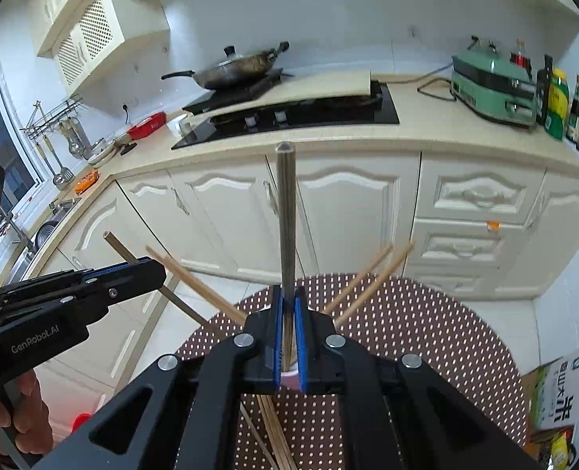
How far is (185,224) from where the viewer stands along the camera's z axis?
0.984 meters

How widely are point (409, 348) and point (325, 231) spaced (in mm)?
536

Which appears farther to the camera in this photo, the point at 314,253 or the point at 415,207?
the point at 314,253

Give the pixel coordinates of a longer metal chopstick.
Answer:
[286,220]

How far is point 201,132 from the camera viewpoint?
792 mm

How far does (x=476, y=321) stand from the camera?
0.256 metres

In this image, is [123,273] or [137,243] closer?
[123,273]

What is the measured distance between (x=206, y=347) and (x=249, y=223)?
22.19 inches

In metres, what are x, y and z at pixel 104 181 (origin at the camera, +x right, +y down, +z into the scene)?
(-0.815, -0.232, 0.833)

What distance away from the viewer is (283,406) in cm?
25.1

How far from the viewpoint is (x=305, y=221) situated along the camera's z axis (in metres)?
0.766

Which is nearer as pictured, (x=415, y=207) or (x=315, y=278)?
(x=315, y=278)

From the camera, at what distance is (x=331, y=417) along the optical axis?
23.0 cm

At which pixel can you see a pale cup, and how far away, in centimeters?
[289, 375], 18.9 centimeters

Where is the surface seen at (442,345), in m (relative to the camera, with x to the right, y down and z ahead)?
(0.202, 0.147, 0.253)

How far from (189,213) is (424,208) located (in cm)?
82.7

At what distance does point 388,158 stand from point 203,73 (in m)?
0.646

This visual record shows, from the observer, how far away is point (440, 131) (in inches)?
18.08

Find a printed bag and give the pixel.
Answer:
(561, 394)

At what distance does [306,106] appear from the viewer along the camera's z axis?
0.672 m
